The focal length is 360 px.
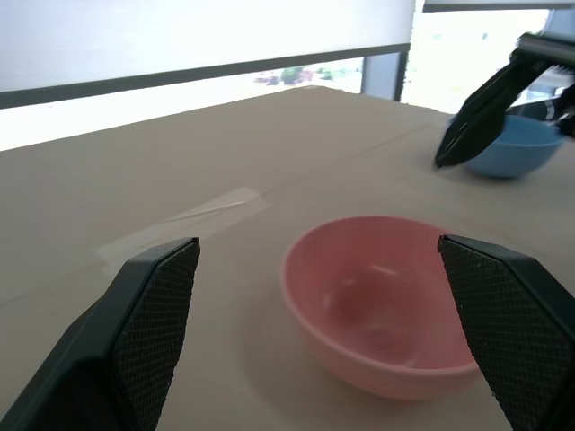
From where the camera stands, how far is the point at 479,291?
82mm

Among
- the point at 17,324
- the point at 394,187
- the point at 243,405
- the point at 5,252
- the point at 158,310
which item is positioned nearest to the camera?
the point at 158,310

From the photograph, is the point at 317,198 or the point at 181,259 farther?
the point at 317,198

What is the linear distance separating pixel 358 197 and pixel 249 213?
0.128 m

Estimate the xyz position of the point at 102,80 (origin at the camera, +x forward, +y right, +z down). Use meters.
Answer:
(0.774, -0.408, -0.303)

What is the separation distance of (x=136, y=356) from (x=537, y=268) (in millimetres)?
80

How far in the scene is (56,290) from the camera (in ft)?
0.918

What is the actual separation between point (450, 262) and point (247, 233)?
260mm

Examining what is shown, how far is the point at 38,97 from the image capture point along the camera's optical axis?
2.354 ft

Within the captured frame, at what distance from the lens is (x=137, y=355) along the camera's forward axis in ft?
0.207

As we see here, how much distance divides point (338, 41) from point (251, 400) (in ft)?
3.803

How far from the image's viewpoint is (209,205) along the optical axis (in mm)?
394

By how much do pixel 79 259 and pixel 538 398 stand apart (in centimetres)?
34.0

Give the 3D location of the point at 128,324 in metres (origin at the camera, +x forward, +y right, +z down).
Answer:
(0.061, -0.028, 0.019)

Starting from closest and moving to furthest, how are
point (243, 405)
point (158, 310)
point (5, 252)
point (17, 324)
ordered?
point (158, 310) < point (243, 405) < point (17, 324) < point (5, 252)

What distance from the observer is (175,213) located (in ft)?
1.245

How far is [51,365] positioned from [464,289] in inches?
3.51

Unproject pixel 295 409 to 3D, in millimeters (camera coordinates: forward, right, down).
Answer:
(191, 4, 105)

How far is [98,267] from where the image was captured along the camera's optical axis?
0.304 meters

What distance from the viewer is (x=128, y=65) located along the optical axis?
792 millimetres

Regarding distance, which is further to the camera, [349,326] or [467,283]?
[349,326]

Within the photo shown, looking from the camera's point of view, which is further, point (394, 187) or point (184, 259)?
point (394, 187)

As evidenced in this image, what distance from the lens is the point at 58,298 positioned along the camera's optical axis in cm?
27.2
